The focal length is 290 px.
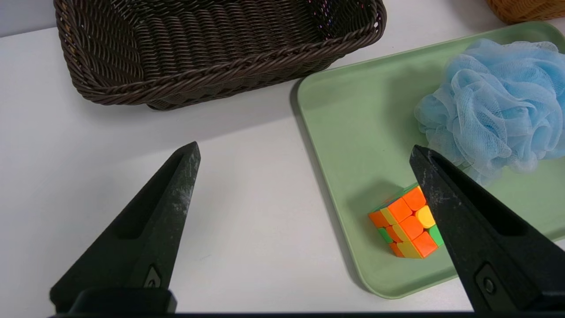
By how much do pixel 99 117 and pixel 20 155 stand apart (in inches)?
3.73

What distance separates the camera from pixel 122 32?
1.106 feet

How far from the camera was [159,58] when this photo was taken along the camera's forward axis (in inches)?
13.94

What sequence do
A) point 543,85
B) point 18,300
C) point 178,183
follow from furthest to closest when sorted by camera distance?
1. point 18,300
2. point 543,85
3. point 178,183

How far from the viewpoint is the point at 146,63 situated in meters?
0.351

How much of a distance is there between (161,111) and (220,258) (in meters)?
0.189

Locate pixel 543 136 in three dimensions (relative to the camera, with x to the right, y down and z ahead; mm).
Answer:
(231, -22, 249)

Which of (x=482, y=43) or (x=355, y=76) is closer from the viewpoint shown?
(x=482, y=43)

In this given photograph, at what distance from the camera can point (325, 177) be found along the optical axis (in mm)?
320

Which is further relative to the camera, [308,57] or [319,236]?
[319,236]

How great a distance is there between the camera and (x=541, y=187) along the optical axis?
331mm

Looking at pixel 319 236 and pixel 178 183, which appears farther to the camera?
pixel 319 236

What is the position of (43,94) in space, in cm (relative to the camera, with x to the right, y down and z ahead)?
(-29.5, -8.2, 34.8)

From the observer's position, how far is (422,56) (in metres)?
0.381

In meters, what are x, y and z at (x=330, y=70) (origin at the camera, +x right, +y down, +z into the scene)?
(0.061, -0.113, 0.357)

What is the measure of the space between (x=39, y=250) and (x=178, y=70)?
0.811ft

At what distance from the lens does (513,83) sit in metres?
0.254

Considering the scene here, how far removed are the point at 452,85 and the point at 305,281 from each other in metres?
0.250

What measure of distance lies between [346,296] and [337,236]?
0.061 meters

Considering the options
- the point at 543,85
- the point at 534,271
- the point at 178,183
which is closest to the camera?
the point at 534,271

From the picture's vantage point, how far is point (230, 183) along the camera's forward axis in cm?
32.3

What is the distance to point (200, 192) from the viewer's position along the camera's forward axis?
319mm

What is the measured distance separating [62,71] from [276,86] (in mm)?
273
